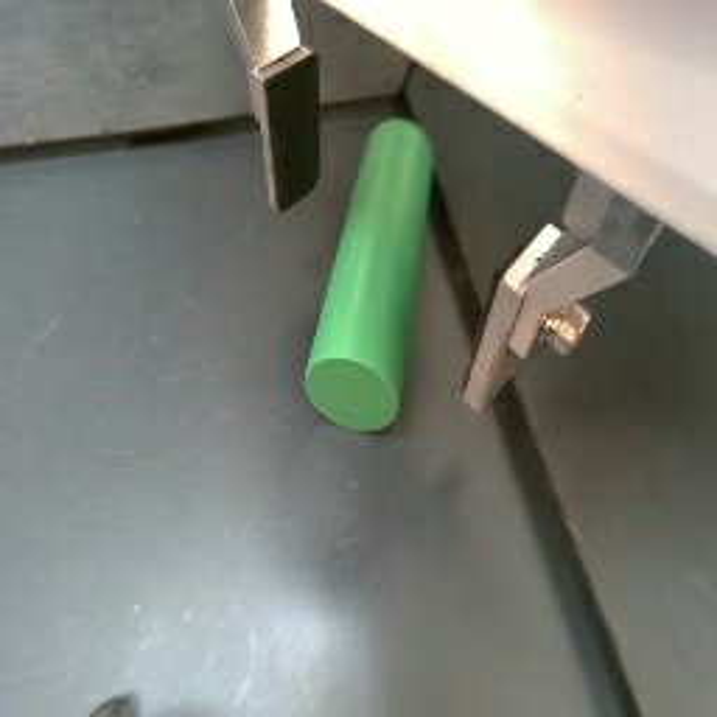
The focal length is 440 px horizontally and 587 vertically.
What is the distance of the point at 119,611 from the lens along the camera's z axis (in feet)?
0.432

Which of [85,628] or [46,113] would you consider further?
[46,113]

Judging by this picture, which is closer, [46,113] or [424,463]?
[424,463]

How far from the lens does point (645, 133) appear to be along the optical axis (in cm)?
6.1

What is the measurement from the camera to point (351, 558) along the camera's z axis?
14.0 centimetres

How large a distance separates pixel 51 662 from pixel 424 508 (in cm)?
11.7

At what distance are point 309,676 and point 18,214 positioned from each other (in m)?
0.209

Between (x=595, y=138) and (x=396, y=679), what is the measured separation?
0.370ft

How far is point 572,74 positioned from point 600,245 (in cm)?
3.6

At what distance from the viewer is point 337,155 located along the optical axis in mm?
231

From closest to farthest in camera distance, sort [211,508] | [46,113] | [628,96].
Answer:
[628,96], [211,508], [46,113]

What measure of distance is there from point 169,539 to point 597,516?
5.23 inches

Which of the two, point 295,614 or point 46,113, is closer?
point 295,614

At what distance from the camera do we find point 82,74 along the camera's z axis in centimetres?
21.9

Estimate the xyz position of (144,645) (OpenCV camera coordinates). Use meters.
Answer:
(-0.060, 0.063, 0.128)

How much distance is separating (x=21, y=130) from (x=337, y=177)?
16.1 centimetres

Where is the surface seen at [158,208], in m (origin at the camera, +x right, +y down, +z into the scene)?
(-0.093, -0.056, 0.211)

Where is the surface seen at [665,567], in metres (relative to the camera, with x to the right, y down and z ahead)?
(0.083, 0.041, 0.115)

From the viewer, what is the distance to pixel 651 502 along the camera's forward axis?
0.394 feet

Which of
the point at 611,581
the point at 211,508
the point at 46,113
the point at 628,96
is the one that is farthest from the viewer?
the point at 46,113

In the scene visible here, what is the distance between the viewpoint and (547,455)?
0.143 m

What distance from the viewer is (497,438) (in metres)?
0.159

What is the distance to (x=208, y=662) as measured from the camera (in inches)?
4.96
